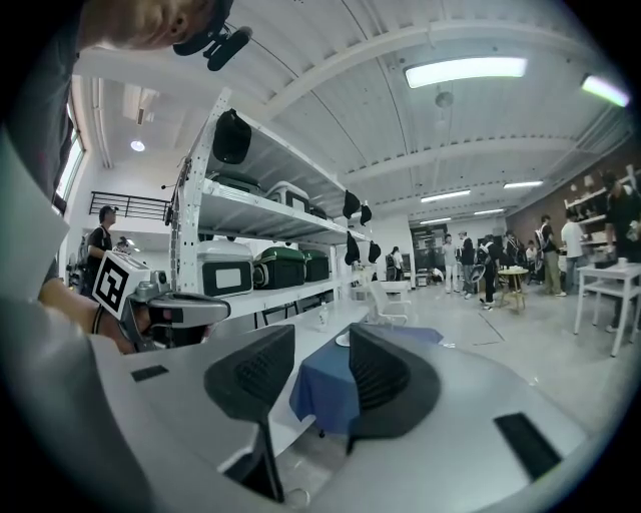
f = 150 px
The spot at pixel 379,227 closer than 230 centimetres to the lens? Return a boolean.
false
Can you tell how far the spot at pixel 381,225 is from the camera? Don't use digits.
five hundred sixty centimetres
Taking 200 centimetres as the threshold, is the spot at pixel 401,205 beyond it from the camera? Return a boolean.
true
